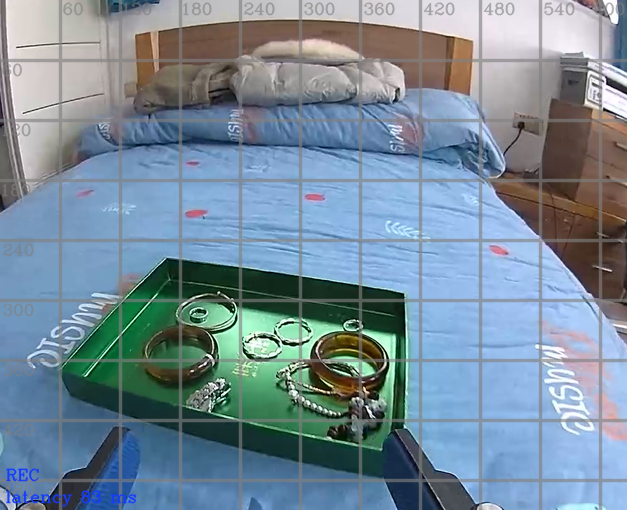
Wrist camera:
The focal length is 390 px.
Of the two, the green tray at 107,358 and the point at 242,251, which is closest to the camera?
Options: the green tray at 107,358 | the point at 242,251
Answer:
the green tray at 107,358
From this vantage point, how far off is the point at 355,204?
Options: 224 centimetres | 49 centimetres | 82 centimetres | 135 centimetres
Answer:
82 centimetres
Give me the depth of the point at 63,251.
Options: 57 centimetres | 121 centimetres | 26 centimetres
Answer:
57 centimetres
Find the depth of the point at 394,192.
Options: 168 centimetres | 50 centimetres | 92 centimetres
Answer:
92 centimetres
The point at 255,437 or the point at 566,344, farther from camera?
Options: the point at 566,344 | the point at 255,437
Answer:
the point at 566,344
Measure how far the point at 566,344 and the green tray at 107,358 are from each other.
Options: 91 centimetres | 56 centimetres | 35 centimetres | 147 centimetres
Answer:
56 centimetres
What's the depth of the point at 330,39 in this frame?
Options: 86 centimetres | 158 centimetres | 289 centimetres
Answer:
158 centimetres
